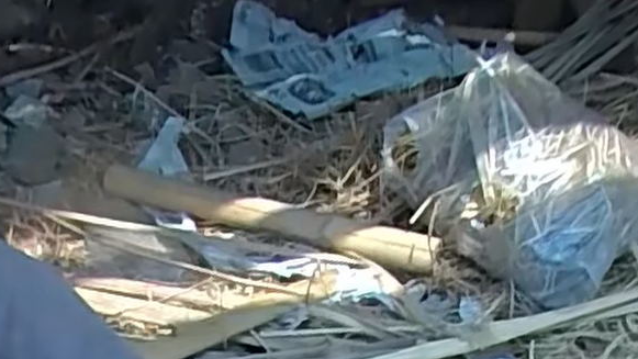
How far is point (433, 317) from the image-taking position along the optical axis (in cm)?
89.5

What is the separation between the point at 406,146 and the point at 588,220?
23.7cm

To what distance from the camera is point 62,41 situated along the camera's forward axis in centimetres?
143.3

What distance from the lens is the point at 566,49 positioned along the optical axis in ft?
4.813

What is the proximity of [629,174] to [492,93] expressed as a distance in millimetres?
181

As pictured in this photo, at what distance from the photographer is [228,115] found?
4.144 ft

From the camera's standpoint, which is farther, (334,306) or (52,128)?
(52,128)

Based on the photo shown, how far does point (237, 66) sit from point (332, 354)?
0.785m

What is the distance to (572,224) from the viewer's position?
2.783 feet

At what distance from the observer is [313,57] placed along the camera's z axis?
1.464m

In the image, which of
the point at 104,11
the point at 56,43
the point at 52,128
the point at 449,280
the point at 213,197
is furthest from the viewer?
the point at 104,11

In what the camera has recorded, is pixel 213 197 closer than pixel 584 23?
Yes

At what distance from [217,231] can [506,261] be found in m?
0.357

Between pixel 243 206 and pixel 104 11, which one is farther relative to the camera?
pixel 104 11

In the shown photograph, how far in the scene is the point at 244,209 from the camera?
0.984m

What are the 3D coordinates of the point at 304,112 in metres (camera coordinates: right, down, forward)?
(-0.023, -0.109, 1.293)

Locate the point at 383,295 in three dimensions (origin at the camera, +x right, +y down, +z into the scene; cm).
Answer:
(7.4, 13.3, 90.1)

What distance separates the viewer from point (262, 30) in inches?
56.88

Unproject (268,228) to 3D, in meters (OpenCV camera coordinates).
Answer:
(-0.062, 0.061, 0.983)

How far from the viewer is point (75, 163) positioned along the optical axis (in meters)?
1.133

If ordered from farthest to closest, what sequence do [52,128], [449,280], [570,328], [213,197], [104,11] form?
[104,11], [52,128], [213,197], [449,280], [570,328]

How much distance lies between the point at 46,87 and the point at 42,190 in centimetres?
36.9
